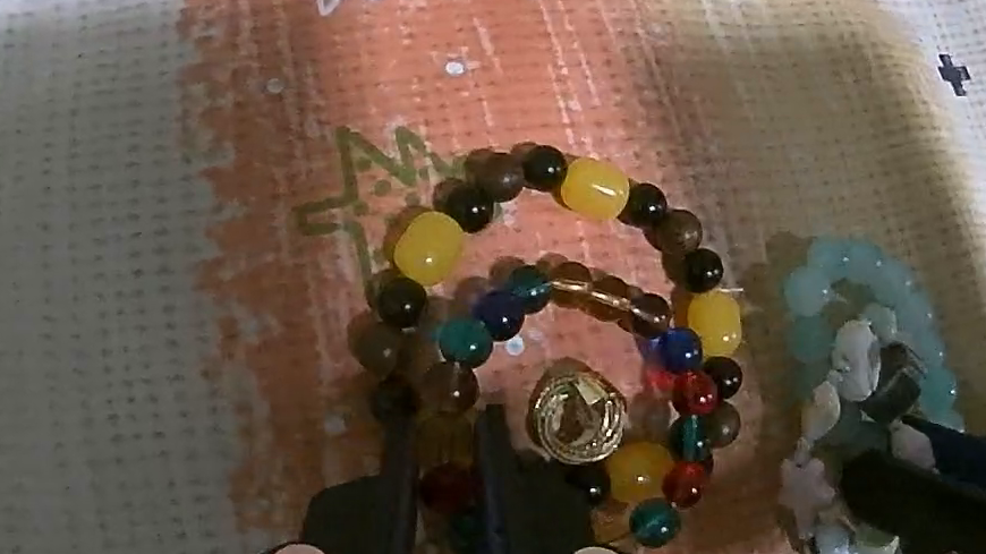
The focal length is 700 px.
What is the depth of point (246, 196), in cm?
13.9
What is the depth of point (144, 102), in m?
0.141
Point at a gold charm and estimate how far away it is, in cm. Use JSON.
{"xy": [580, 415], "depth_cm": 13.3}
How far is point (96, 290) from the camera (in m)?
0.129
